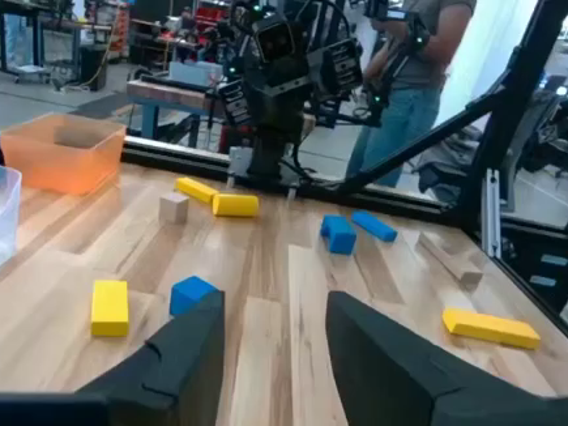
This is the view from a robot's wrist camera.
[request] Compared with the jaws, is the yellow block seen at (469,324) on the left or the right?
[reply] right
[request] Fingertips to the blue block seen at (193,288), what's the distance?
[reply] 26.9 centimeters
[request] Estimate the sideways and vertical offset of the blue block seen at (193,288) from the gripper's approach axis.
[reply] left: 5.5 centimeters / down: 11.2 centimeters
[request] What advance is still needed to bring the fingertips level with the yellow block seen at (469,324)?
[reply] 27.8 centimeters
